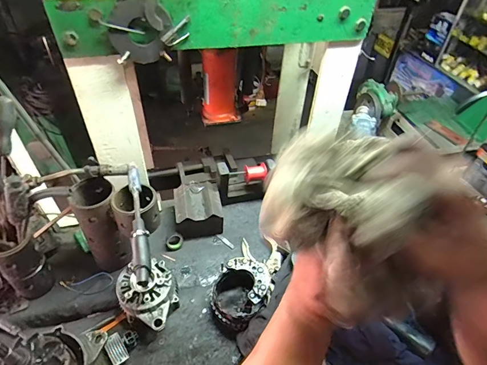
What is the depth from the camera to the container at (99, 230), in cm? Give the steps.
Opposite edges: (86, 178), (113, 271)
Physical span across the view ~ 22.0 cm
Span in the image = sqrt((113 - 86)**2 + (271 - 178)**2) = 97 px
Focal length ~ 330 px
Distance from the camera = focal length * physical span / span in the image = 330 * 22.0 / 97 = 74.8 cm
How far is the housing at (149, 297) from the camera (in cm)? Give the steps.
Opposite edges: (155, 258), (155, 331)
Physical span across the view ~ 16.1 cm
Span in the image = 331 - 258 = 73 px
Distance from the camera = focal length * physical span / span in the image = 330 * 16.1 / 73 = 72.8 cm
